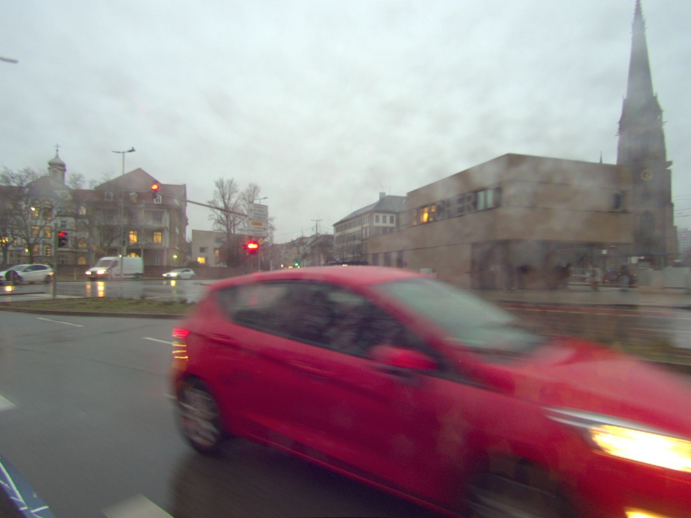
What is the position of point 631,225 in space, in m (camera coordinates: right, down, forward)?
(17.45, -2.02, 26.26)

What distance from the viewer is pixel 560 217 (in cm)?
2462

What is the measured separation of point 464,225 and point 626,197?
9725 mm

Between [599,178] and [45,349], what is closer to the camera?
[45,349]

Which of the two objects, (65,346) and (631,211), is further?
(631,211)

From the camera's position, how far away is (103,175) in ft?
256

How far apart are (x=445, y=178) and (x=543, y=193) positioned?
7.17 metres

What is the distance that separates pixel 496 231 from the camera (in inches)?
969

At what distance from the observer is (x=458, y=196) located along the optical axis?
28372 mm

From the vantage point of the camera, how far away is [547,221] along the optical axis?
2440 cm

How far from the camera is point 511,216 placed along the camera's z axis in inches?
932

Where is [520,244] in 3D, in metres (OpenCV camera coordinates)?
(10.84, -0.90, 26.65)

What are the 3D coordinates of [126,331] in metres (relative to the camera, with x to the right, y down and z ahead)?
(-4.82, 1.56, 9.52)

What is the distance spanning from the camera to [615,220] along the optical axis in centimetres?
2587

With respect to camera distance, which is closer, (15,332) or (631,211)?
(15,332)

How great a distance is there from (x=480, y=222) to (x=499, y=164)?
3515mm

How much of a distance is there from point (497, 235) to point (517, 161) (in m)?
4.10

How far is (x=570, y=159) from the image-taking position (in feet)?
82.2

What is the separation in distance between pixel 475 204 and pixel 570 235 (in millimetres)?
5870

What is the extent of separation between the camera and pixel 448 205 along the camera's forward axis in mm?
29987

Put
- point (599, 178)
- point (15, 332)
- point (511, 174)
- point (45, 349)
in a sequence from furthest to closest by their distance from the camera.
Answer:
point (599, 178) > point (511, 174) > point (15, 332) > point (45, 349)

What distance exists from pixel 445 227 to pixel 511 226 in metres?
6.67

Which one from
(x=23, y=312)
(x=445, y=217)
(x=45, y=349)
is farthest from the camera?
(x=445, y=217)
